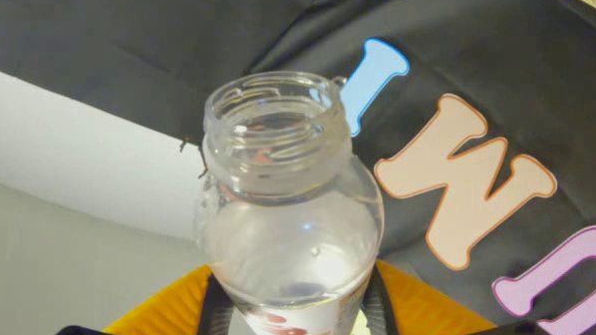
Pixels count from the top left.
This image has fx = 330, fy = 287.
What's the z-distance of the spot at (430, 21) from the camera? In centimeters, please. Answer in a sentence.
Relative to the camera, the spot at (430, 21) sits at a depth of 73.6 centimeters.

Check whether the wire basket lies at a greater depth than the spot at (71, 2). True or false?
This image doesn't seem to have a wire basket in it.

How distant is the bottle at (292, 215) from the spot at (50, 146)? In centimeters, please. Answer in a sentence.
The distance separating the spot at (50, 146) and the bottle at (292, 215) is roughly 190.3 centimeters.

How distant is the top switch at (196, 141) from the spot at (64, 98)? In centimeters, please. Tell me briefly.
This photo doesn't show any top switch.

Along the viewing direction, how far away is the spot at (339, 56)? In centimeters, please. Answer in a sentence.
The estimated depth of the spot at (339, 56) from the camera is 99.0 centimeters.

